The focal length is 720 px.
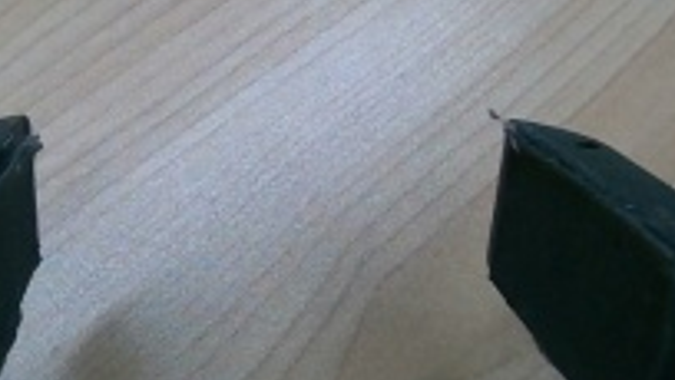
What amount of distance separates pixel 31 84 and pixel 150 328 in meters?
0.057

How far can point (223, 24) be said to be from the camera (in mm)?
147

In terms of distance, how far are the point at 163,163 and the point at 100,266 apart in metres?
0.023

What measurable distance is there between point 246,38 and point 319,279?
0.177 ft

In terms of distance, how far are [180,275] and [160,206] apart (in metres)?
0.014

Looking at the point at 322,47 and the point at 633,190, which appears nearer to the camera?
the point at 633,190

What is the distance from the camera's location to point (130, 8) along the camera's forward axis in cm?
14.7

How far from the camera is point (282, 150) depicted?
0.135 m

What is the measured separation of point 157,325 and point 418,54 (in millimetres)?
75

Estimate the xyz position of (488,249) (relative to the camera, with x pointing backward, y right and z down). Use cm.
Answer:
(-12.7, 2.4, 0.9)

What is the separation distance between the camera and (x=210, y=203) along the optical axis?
0.128 m

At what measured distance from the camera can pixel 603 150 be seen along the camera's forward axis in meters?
0.093

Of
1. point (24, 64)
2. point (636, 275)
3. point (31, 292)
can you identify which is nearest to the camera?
point (636, 275)

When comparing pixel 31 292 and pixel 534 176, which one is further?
pixel 31 292

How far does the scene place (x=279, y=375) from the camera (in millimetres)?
115

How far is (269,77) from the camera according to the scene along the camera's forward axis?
14.2cm

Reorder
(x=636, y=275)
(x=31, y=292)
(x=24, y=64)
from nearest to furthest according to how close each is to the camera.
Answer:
(x=636, y=275) < (x=31, y=292) < (x=24, y=64)

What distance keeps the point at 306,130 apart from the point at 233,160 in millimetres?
15

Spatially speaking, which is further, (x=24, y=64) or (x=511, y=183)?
(x=24, y=64)

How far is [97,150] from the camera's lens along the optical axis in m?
0.130

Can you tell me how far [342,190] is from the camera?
0.433 ft

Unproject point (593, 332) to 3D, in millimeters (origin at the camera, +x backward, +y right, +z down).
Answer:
(-85, 27, 15)

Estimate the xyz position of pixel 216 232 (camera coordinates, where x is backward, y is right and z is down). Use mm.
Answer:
(-125, -21, 8)
